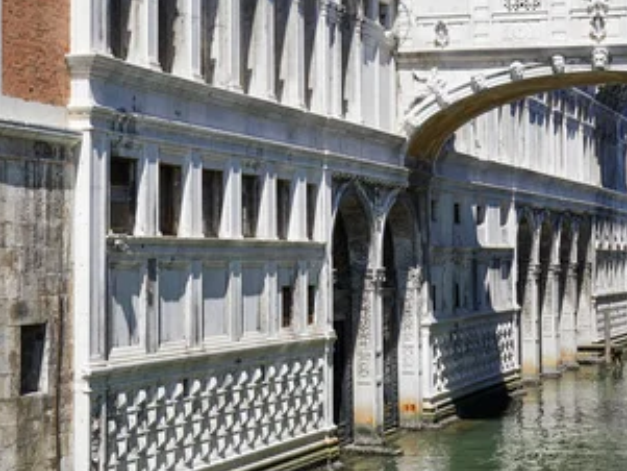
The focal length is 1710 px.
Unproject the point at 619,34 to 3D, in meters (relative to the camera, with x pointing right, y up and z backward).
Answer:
(4.19, 2.75, -23.44)

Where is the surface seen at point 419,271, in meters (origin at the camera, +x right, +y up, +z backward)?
(1.64, -0.56, -26.53)

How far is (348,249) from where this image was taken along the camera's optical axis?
957 inches

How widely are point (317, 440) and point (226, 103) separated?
16.5ft

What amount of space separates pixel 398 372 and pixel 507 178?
25.3 ft

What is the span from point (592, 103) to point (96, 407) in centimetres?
2883

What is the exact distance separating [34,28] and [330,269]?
8034mm

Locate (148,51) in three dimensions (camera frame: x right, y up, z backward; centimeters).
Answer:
(-160, 180, -1658)

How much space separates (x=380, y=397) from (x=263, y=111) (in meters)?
6.48

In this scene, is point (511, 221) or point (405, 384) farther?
point (511, 221)

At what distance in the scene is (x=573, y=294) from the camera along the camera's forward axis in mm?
41149

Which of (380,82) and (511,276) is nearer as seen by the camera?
(380,82)

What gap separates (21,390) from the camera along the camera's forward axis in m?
14.5

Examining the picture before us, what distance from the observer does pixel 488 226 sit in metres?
31.9

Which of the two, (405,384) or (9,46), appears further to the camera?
(405,384)

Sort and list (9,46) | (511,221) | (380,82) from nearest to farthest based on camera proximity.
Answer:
(9,46) → (380,82) → (511,221)

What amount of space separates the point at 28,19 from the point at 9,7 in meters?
0.35

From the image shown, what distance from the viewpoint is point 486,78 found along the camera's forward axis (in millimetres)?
24171

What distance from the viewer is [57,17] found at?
1511cm

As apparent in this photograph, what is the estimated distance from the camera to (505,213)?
33377 mm

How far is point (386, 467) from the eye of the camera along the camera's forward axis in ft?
74.6

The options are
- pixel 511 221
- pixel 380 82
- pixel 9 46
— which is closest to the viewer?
pixel 9 46

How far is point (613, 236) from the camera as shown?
1830 inches
